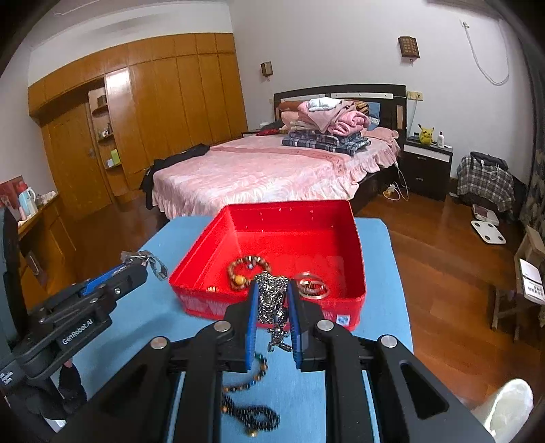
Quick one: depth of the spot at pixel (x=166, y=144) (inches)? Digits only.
106.4
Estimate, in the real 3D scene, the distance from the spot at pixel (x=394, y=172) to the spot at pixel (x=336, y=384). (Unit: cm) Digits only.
204.0
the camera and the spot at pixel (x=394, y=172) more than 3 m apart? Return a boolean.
false
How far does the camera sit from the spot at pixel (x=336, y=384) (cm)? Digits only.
4.4
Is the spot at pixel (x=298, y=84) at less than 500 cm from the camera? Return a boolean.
true
